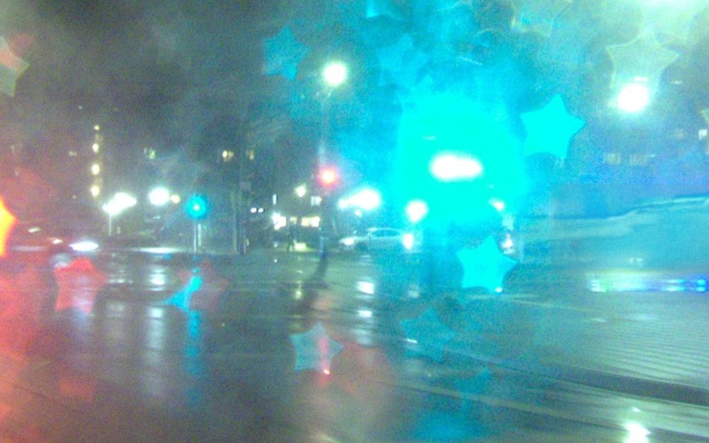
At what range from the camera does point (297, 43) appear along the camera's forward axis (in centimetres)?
208

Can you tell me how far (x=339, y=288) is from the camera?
18.6 m

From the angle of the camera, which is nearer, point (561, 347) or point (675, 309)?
point (561, 347)

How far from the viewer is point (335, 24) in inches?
77.2

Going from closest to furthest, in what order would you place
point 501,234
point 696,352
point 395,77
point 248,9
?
point 248,9 < point 696,352 < point 501,234 < point 395,77

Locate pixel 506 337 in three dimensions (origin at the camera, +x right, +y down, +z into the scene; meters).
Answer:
(2.10, 1.62, 11.25)

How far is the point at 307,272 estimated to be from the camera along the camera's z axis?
2313 cm

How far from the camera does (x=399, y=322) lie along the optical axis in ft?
43.3

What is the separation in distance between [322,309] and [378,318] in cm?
132

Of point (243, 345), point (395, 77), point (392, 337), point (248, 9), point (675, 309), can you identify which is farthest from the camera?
point (395, 77)

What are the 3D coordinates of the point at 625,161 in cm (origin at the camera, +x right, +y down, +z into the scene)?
(652, -145, 1981)

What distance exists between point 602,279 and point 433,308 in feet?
21.3

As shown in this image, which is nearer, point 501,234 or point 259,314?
point 259,314

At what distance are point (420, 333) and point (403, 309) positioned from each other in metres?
3.36

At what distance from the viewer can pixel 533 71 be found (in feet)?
39.6

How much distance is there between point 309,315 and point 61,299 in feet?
16.5

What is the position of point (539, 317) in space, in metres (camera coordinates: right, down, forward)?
(3.12, 1.61, 13.76)

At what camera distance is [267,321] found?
12.4m

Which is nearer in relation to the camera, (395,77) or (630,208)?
(630,208)

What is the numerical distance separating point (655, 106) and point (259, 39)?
85437 millimetres

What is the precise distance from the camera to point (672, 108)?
271 feet

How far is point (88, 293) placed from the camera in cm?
1568

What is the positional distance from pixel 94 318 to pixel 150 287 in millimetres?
5624
